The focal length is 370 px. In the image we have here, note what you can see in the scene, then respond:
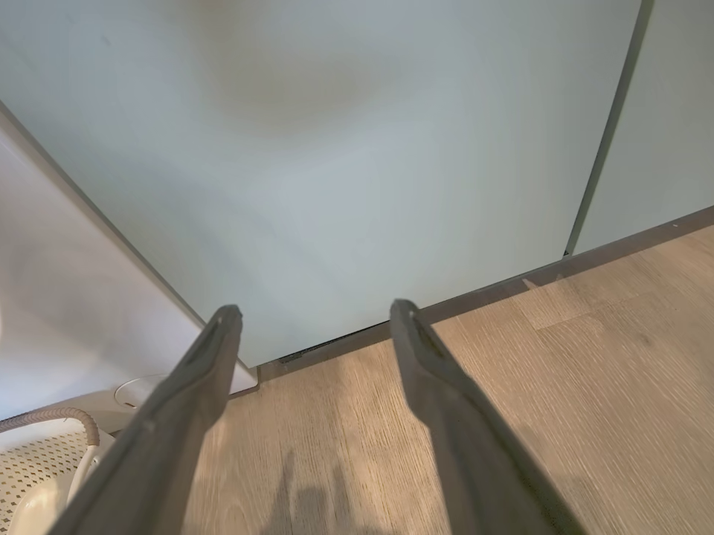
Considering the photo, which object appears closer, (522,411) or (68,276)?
(68,276)

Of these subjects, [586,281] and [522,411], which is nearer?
[522,411]

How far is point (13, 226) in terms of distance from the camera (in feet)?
0.750

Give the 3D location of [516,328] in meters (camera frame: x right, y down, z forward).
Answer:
(0.215, 0.083, 0.524)

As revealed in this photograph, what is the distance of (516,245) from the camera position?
42.8cm

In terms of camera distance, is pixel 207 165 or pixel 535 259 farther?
pixel 535 259

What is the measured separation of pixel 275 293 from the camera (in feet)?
1.189

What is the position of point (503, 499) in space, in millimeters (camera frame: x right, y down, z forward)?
(24, 38, 62)

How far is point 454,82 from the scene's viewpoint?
26.2cm

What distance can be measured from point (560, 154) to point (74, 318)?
0.469 m

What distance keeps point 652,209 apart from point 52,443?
0.800 meters

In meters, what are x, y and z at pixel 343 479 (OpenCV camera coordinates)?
(-0.017, 0.251, 0.429)

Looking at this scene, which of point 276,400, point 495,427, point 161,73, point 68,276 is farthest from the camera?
point 276,400

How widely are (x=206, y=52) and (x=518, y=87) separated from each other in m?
0.222

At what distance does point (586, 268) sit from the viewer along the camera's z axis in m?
0.564

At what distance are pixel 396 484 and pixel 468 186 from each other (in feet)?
1.092

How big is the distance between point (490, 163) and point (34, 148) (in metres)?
0.340

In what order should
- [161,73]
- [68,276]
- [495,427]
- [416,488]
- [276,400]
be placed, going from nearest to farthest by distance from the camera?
[495,427]
[161,73]
[68,276]
[416,488]
[276,400]

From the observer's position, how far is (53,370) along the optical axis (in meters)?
0.351

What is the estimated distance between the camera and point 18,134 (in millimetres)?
193

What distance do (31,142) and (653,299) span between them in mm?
677

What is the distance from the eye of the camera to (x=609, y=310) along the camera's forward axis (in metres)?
0.516

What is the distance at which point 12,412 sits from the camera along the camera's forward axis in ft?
1.270
